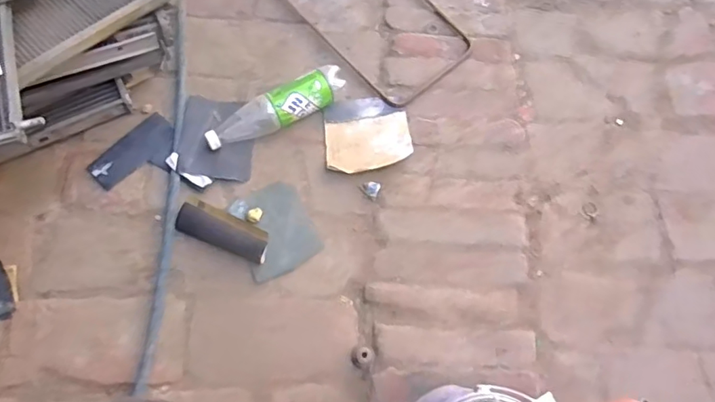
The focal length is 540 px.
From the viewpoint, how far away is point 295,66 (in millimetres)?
913

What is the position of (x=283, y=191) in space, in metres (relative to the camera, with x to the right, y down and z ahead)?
(-0.115, -0.018, 0.839)

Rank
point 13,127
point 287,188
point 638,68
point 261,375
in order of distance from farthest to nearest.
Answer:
point 638,68, point 287,188, point 261,375, point 13,127

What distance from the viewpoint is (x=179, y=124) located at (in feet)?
2.766

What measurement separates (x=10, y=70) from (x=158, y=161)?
294 millimetres

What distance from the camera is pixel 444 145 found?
34.29 inches

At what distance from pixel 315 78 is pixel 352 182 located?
0.175m

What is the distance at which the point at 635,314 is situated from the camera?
820mm

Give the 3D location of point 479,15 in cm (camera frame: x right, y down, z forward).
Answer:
(22.4, -34.1, 95.7)

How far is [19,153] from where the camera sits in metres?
0.803

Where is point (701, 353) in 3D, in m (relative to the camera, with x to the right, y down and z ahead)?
(0.485, 0.211, 0.796)

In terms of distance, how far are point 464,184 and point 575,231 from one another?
186 mm

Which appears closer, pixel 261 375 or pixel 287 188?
pixel 261 375

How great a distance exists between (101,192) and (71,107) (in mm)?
137

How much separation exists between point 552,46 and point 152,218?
0.749m

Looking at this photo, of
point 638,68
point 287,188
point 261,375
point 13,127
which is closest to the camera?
point 13,127

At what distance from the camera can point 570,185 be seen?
88.1 centimetres

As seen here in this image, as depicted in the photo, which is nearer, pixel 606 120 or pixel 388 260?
pixel 388 260

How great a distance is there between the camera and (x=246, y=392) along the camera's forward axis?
0.746m

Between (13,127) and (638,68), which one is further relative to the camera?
(638,68)

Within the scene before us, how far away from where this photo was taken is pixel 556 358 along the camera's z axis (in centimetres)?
79.5

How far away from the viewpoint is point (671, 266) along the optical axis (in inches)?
33.12

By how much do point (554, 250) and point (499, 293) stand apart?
0.380 feet
